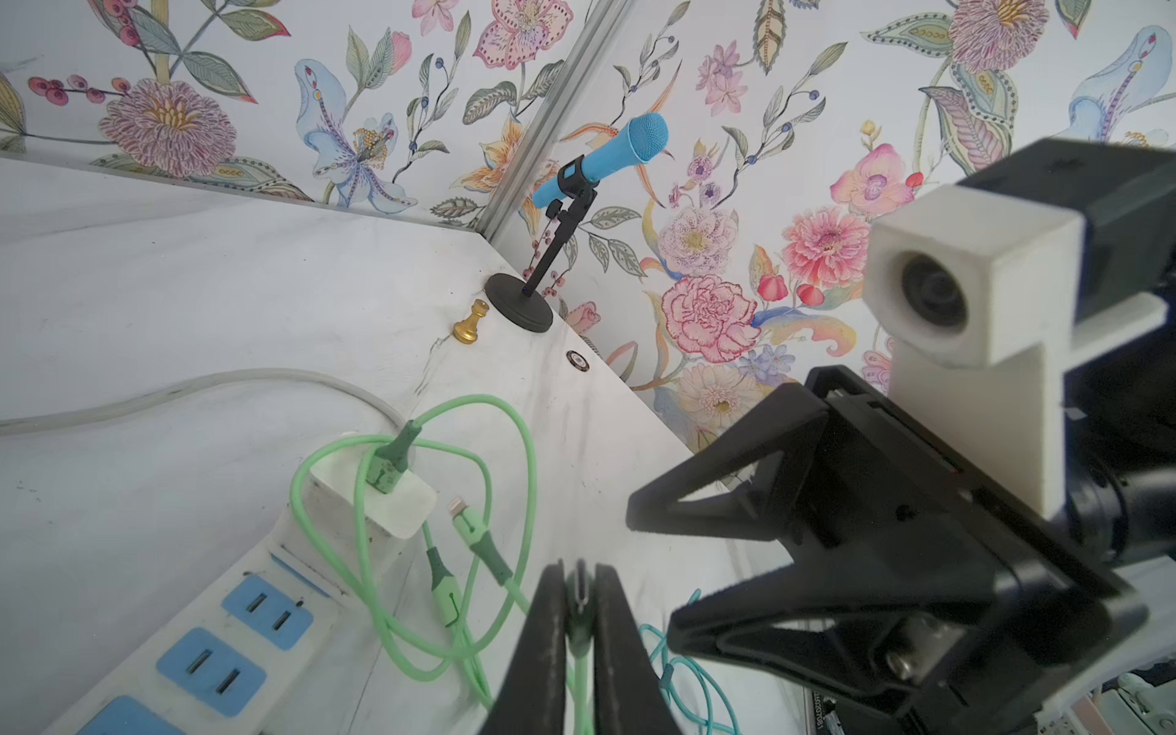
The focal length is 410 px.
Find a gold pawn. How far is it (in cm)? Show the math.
Location: (467, 327)
Opposite edges: (459, 340), (488, 306)
Size in the image = sqrt((488 - 459)**2 + (340 - 306)**2) = 45 px
Real size ~ 4.9 cm
Depth = focal length * real size / size in the image = 410 * 4.9 / 45 = 44.6 cm
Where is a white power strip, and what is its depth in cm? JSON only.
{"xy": [218, 664], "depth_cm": 15.6}
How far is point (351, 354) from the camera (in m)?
0.347
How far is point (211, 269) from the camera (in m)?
0.315
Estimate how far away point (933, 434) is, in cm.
13.6
